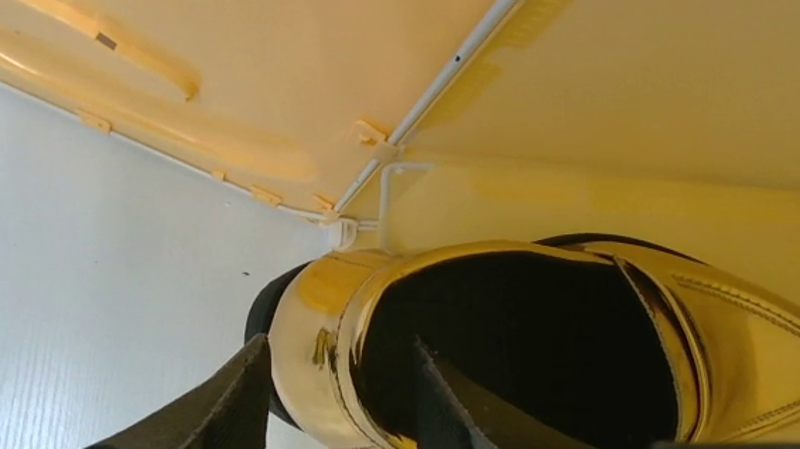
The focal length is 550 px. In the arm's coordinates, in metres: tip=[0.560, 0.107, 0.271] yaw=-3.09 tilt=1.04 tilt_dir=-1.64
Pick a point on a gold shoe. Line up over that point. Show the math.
Gold shoe: pixel (317, 300)
Spot straight below the gripper: (337, 346)
Error right in the image ~ -0.002 m
Error up in the image ~ 0.015 m
Image right, in the arm's axes = (cos(yaw), sin(yaw)) = (cos(-3.09), sin(-3.09)) = (-0.999, -0.052)
Image up, in the arm's axes = (-sin(yaw), cos(yaw)) = (0.052, -0.999)
Move = error right * image right + error up * image up = -0.002 * (-0.999, -0.052) + 0.015 * (0.052, -0.999) = (0.003, -0.015) m
Target = tip + move = (0.560, 0.107) + (0.003, -0.015) = (0.563, 0.092) m
Length of the move = sqrt(0.003**2 + (-0.015)**2) = 0.015 m
Lined up before the move (within 0.02 m)? 0.015 < 0.02, so yes
